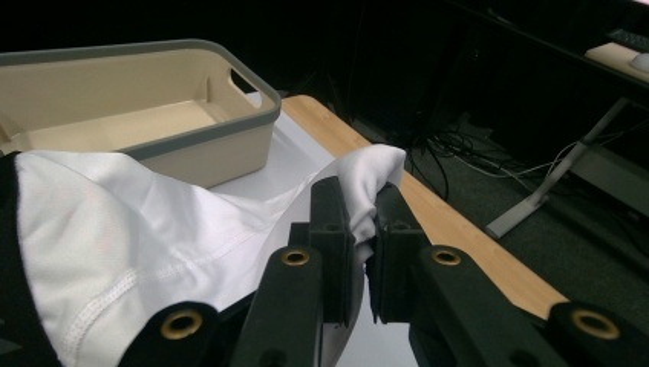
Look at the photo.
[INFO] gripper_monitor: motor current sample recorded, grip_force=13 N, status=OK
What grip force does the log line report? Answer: The log line reports a grip force of 13 N.
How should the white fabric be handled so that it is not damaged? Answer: Grip it gently and avoid pulling sharply.
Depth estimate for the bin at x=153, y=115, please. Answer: About 44.3 centimetres.
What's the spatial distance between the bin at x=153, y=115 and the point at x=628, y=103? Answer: About 150.6 centimetres.
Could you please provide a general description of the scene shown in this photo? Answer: A black gripper is pinching a piece of white fabric above a table with a wooden edge. An open beige container with a grey rim stands behind the fabric. In the dark background, cables lie on the floor near the leg of another piece of furniture.
